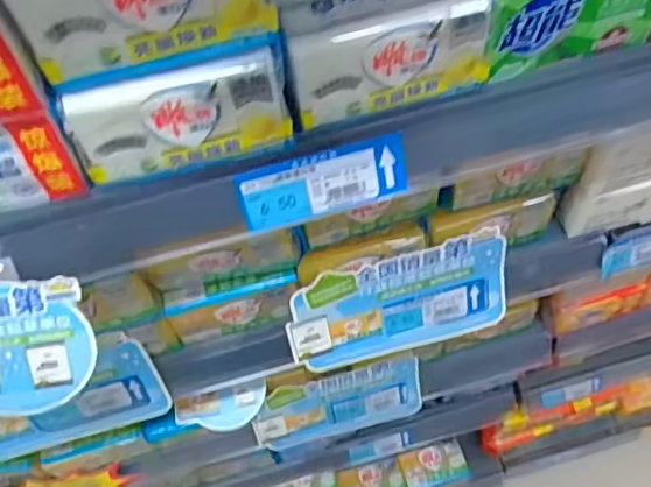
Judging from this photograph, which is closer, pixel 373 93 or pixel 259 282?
pixel 373 93

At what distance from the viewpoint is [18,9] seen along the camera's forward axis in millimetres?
271

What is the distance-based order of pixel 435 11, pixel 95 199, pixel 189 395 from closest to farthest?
pixel 435 11
pixel 95 199
pixel 189 395

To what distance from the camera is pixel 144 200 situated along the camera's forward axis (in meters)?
0.39

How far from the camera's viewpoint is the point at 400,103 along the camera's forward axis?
0.37 metres

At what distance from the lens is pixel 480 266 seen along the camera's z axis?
569 millimetres

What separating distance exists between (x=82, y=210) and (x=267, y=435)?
461mm

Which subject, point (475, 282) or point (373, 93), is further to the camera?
point (475, 282)

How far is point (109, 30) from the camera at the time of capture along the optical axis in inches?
11.49

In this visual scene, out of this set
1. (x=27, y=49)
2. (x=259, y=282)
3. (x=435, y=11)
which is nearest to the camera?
(x=27, y=49)

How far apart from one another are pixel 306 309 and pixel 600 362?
0.63 m

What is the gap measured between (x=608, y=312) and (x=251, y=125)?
569 mm

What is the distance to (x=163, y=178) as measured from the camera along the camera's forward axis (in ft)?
1.20

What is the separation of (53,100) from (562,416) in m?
0.96

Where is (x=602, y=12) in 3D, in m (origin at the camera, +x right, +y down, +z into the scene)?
(0.156, -0.131, 0.369)

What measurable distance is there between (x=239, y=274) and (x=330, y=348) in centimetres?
12.2

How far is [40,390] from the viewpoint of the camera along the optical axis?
0.38 metres

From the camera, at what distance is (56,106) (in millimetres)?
318

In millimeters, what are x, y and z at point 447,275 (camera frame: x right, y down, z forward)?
(105, 28, 565)

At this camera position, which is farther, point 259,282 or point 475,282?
point 475,282

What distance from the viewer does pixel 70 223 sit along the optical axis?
1.251ft

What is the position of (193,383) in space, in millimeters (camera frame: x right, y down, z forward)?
(-138, 146, 680)

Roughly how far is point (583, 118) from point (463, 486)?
2.821 ft
